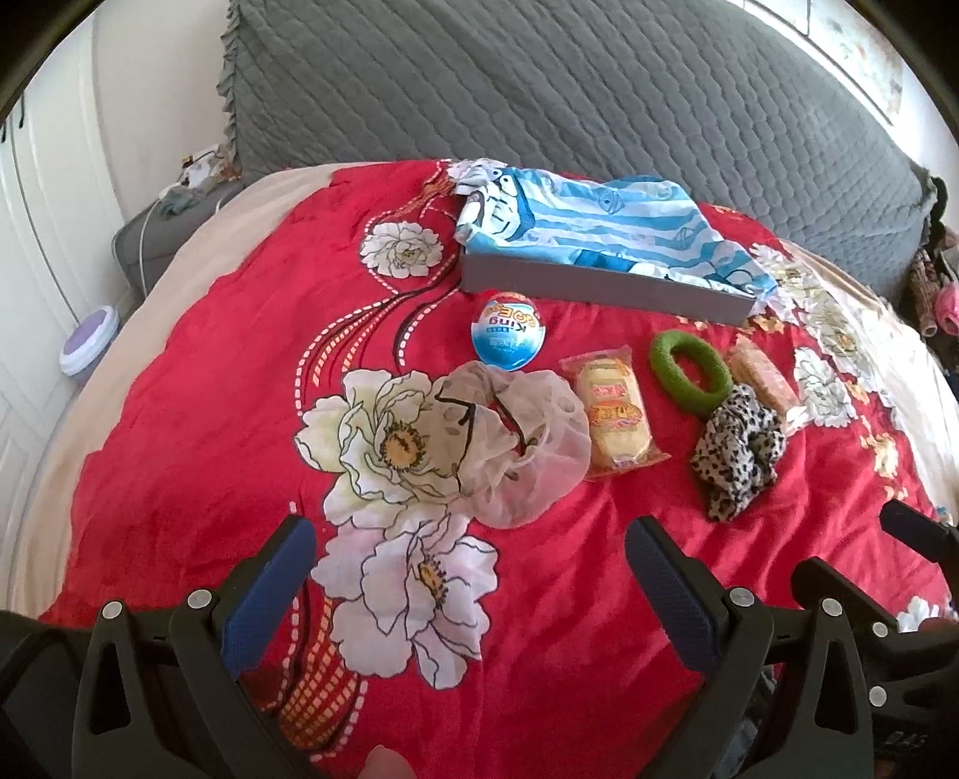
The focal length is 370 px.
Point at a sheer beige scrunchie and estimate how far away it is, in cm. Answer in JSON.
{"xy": [527, 425], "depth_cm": 16.9}
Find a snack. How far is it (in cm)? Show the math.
Pixel: (507, 334)
Edges: (480, 314), (538, 351)
Size in pixels = sqrt((538 - 480)**2 + (351 - 314)**2) = 69 px
Real size ~ 4.4 cm
Distance = focal length * real size / size in pixels = 370 * 4.4 / 69 = 23.6 cm
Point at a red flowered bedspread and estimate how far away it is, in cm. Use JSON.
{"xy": [437, 637], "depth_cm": 13.7}
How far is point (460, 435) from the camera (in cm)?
20.1
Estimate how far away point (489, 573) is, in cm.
15.6
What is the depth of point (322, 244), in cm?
30.8
